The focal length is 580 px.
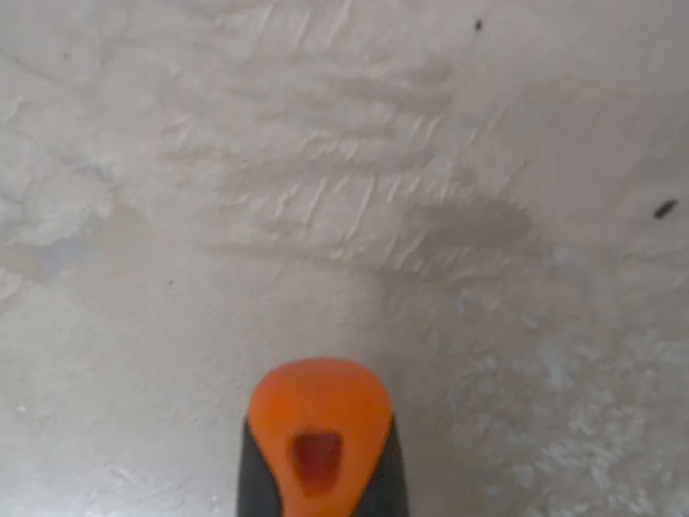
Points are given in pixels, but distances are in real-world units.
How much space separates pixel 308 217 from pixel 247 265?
0.59 inches

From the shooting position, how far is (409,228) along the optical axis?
11.3 cm

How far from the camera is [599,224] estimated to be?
0.111 m

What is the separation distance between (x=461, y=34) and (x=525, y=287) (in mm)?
46

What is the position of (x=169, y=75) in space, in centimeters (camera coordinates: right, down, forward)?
(-3.5, -3.3, 11.5)

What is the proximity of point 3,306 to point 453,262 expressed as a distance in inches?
3.65

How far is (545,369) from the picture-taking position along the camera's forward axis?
0.370ft

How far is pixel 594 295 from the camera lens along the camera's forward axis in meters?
0.112

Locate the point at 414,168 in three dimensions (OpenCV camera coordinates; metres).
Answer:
(0.013, -0.016, 0.113)

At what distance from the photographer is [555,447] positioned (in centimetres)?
11.3

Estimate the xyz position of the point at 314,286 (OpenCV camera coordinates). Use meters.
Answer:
(-0.006, 0.005, 0.115)

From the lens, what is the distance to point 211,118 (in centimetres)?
11.5

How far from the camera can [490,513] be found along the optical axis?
0.375 feet

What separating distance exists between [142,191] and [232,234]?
2.0 cm

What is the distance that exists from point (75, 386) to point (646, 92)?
4.85 inches

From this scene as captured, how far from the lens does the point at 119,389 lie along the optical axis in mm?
118

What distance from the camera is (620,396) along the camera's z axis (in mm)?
112

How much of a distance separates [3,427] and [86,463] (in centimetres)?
1.9
